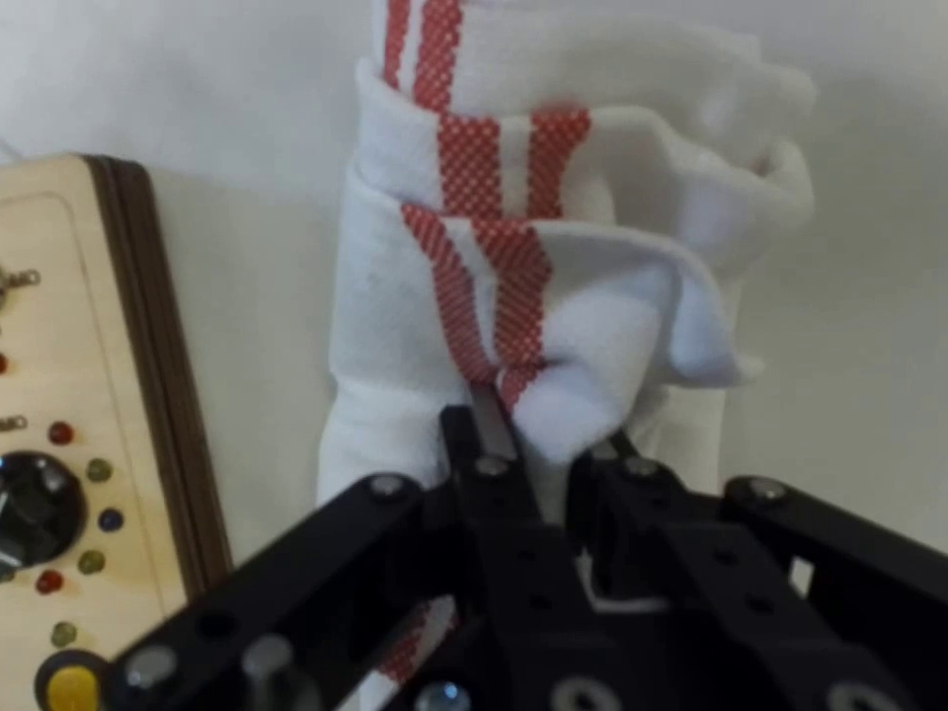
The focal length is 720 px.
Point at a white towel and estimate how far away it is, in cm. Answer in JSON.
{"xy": [580, 181], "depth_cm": 13.2}
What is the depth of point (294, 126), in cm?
17.6
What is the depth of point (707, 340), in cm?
14.1
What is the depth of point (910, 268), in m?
0.167
